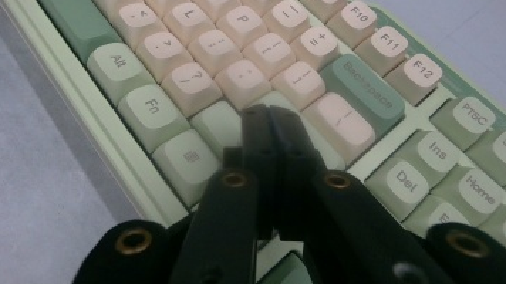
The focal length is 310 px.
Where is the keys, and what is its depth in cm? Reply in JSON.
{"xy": [225, 23], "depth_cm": 13.6}
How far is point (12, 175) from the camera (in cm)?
11.5
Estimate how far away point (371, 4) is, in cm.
16.3
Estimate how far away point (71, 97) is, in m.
0.115
